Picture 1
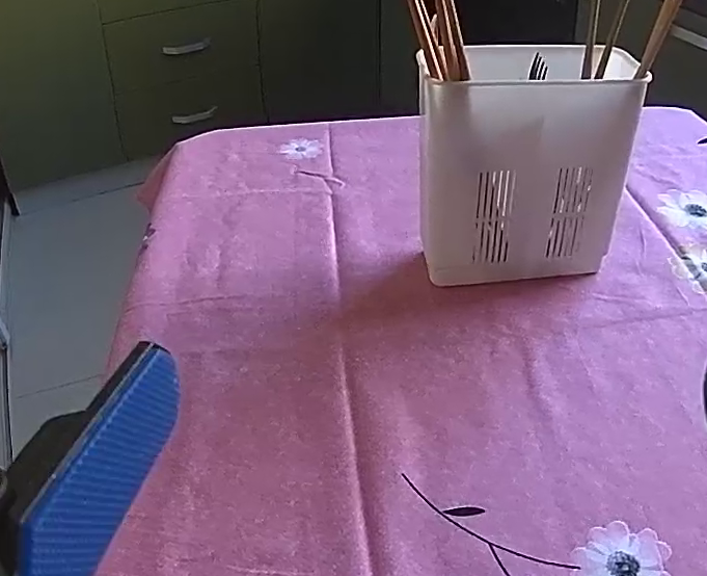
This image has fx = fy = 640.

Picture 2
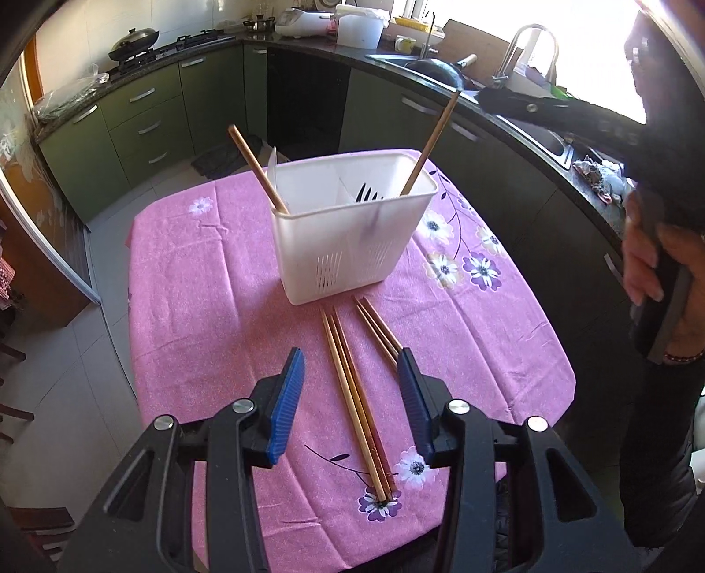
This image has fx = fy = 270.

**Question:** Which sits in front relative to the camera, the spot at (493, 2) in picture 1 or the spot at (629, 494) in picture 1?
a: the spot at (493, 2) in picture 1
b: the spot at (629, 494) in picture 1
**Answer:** b: the spot at (629, 494) in picture 1

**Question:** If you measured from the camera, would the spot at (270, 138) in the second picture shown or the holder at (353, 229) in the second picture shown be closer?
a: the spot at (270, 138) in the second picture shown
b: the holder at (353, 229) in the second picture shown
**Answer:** b: the holder at (353, 229) in the second picture shown

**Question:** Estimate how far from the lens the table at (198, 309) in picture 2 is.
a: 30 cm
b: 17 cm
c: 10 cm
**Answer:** a: 30 cm

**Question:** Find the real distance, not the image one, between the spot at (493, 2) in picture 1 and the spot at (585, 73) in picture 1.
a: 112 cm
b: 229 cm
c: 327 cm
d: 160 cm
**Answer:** a: 112 cm

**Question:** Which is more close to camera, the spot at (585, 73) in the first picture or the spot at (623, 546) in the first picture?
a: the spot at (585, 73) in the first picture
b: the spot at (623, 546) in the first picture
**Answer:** b: the spot at (623, 546) in the first picture

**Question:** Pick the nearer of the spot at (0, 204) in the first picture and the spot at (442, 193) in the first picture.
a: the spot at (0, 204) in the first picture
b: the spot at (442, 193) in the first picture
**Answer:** b: the spot at (442, 193) in the first picture

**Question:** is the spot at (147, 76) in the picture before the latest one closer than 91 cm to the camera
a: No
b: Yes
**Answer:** a: No

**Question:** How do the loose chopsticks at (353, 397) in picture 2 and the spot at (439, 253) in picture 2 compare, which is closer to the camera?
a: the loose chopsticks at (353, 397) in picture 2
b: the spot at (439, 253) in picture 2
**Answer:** a: the loose chopsticks at (353, 397) in picture 2

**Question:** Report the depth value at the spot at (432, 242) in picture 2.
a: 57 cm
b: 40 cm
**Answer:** b: 40 cm

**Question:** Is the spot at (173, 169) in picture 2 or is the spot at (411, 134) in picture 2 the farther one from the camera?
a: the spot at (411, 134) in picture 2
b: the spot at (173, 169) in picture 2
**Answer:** b: the spot at (173, 169) in picture 2

